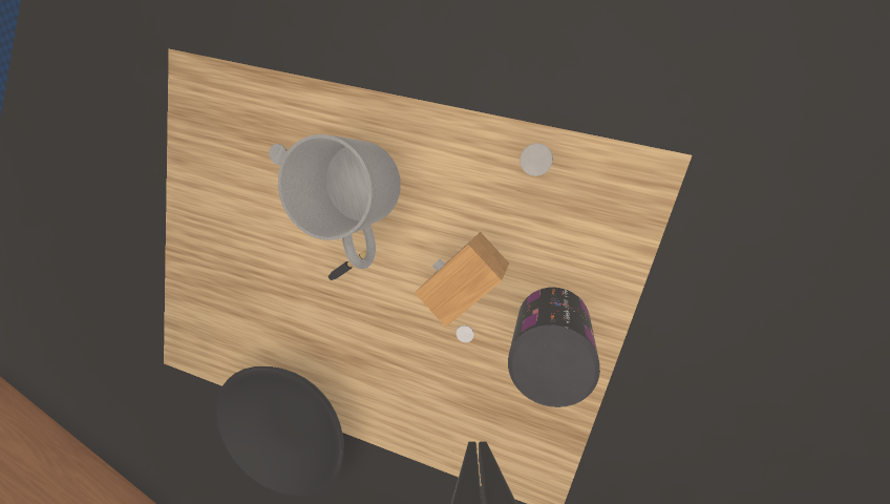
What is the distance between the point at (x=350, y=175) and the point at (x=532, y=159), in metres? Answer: 0.202
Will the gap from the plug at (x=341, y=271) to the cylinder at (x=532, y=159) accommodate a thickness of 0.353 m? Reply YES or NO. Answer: NO
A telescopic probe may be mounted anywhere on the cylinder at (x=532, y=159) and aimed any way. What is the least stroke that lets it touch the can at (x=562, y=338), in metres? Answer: 0.116
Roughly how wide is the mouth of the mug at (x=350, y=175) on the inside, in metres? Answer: 0.092
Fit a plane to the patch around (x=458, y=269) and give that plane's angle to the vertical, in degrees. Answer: 90
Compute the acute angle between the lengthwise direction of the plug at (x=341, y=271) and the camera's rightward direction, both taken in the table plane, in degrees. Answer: 35
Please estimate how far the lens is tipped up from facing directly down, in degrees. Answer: 20
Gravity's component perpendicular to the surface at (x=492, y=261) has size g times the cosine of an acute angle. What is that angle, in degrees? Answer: 90
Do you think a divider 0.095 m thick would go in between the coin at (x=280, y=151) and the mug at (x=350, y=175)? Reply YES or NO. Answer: NO
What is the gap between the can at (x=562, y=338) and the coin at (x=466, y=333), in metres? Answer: 0.053
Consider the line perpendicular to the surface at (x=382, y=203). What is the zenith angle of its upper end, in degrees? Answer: 88
